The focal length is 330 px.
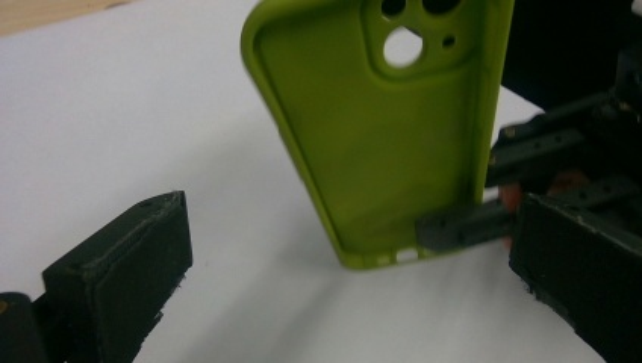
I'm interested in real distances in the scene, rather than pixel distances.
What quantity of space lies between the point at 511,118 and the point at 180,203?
0.393 metres

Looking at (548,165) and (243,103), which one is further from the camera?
(243,103)

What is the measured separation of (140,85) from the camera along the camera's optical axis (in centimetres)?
26.1

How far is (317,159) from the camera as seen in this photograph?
0.440 feet

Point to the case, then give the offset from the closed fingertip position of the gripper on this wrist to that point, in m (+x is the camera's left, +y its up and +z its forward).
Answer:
(386,127), offset (-0.015, 0.028, 0.011)

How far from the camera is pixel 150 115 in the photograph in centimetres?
24.7

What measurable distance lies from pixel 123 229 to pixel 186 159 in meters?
0.177

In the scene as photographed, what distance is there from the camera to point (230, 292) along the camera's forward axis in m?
0.191

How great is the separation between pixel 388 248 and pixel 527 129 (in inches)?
3.85

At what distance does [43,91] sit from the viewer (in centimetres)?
23.4

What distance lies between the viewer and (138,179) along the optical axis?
0.215m

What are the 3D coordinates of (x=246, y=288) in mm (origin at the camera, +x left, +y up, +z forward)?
(44, -63, 194)

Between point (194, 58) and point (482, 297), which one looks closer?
point (482, 297)

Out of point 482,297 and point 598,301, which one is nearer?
point 598,301

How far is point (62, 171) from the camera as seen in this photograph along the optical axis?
0.671 ft

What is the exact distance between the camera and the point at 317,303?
20.1cm

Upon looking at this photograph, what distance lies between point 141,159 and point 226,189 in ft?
0.201

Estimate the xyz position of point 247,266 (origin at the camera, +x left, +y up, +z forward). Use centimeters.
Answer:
(4.5, -5.2, 20.2)
